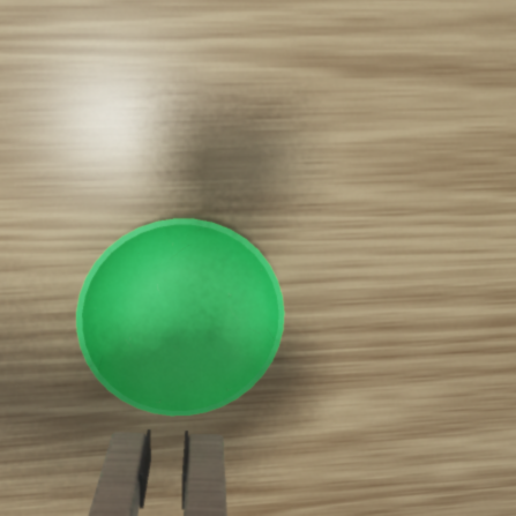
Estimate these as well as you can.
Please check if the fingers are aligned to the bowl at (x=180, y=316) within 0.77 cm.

No

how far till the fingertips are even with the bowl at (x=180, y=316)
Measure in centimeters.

Around 13.7 cm

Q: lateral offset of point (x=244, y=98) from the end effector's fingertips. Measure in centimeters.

3.1 cm to the right

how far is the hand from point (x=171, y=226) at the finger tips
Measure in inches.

Around 5.0 in

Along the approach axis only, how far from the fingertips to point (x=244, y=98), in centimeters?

Around 15.1 cm

